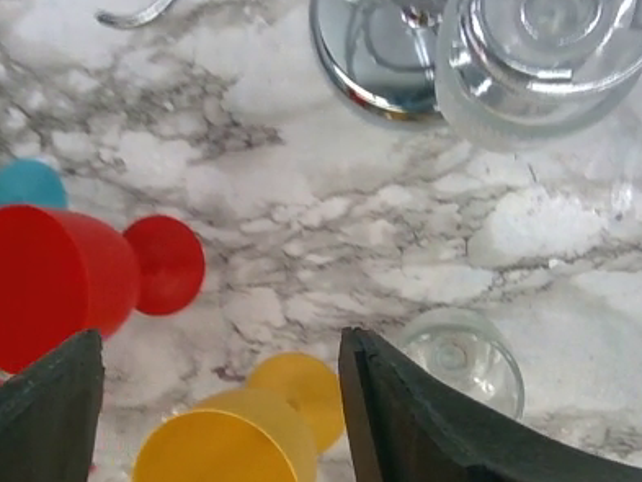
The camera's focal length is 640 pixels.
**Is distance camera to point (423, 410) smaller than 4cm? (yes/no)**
no

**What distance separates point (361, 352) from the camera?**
Approximately 13.1cm.

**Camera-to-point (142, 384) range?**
About 47.1cm from the camera.

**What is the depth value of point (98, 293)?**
30.4cm or so.

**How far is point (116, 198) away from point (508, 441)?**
I get 42.9cm.

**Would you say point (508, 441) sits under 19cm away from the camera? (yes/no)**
yes

